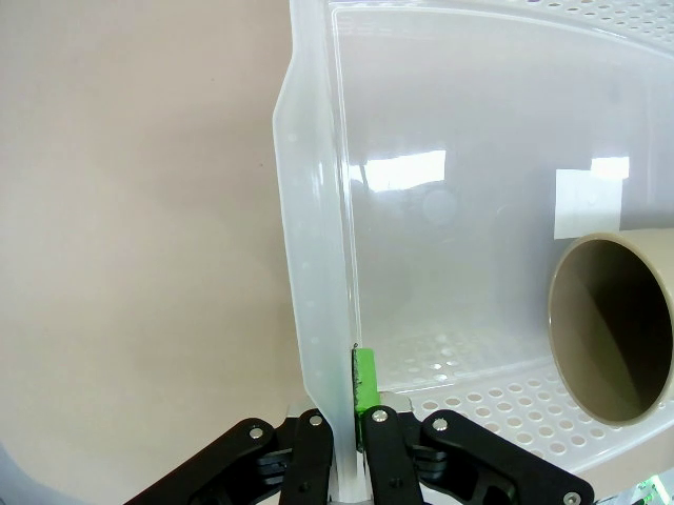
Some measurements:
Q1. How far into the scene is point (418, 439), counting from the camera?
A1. Around 9.4 cm.

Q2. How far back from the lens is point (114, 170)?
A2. Around 19.0 cm.

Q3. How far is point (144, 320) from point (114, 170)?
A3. Around 9.3 cm.

